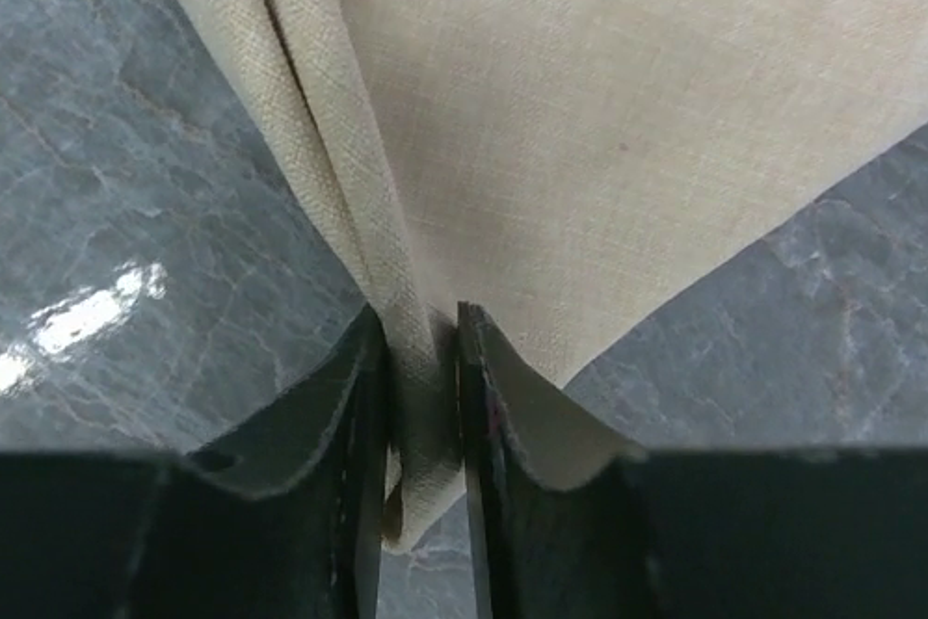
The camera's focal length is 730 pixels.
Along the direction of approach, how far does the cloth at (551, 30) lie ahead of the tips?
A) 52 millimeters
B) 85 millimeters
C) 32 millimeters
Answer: A
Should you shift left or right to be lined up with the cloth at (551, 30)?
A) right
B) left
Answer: A
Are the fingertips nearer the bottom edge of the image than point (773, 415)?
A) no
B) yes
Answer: A
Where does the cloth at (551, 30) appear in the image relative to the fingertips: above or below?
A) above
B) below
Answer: A
